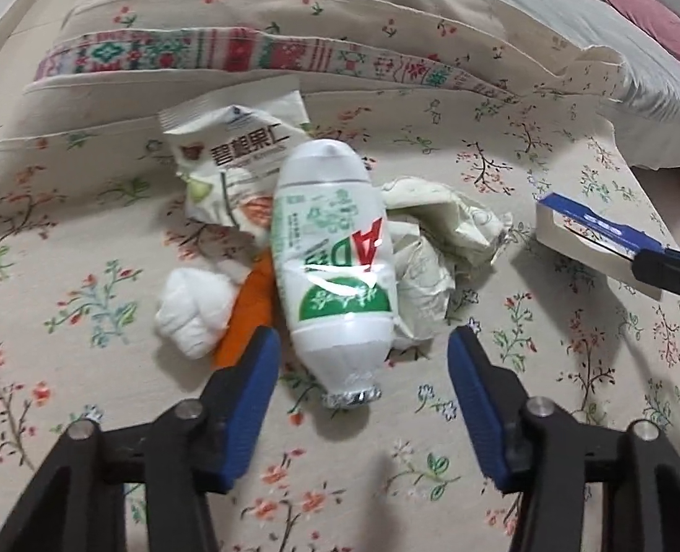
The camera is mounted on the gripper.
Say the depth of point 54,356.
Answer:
140 millimetres, roughly.
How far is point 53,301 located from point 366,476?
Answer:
Somewhere around 170 millimetres.
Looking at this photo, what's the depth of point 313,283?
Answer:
Close to 154 millimetres.
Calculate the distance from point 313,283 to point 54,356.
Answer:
It comes to 131 millimetres.
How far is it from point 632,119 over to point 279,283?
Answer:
I'd say 579 millimetres.
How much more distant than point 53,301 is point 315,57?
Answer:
Around 33 millimetres, I think.
